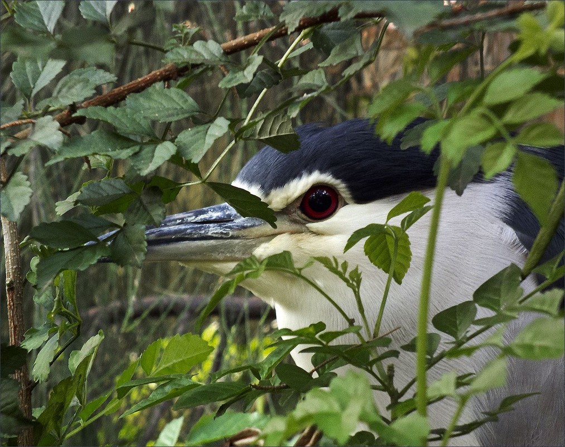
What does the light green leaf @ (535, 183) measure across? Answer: Approx. 1.4 cm
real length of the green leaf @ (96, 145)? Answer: Approx. 3.8 cm
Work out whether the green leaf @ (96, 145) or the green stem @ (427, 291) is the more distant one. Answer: The green leaf
